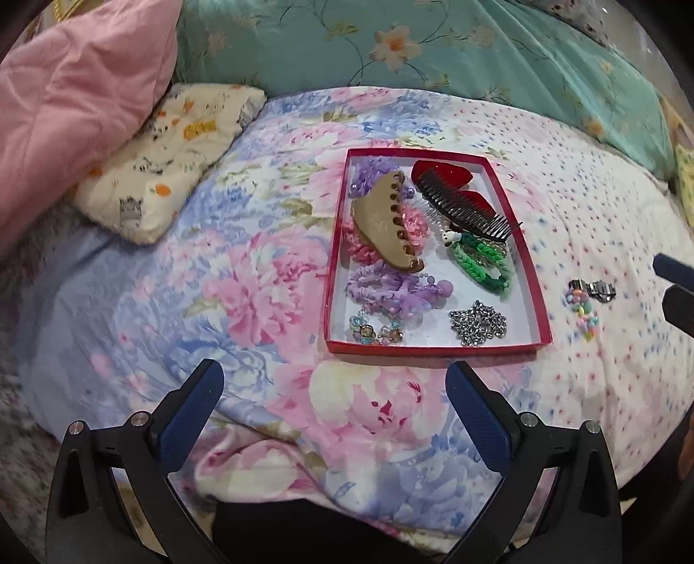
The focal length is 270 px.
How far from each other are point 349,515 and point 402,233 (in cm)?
24.0

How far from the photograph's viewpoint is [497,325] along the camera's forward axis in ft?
0.740

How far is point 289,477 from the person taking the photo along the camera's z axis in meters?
0.157

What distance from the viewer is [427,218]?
305 millimetres

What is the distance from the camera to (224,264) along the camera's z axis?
0.977 feet

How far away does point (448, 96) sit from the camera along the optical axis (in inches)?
16.54

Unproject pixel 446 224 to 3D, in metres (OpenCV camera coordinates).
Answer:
(0.127, -0.069, 0.281)

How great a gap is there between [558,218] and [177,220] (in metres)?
0.592

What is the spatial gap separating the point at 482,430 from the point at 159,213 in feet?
1.404

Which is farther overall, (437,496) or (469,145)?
(469,145)

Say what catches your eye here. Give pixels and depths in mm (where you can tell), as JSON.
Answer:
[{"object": "bed", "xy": [260, 269], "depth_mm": 287}, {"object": "red tray", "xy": [438, 347]}]

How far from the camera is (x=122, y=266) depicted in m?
0.316

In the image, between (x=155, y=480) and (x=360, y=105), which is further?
(x=360, y=105)

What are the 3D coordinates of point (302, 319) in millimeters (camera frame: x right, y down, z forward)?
(-30, 33, 252)

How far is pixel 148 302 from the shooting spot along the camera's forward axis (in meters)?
0.277

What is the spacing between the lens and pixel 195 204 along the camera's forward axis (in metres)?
0.369

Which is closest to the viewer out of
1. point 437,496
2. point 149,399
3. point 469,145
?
point 437,496

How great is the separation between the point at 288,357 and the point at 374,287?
0.101m
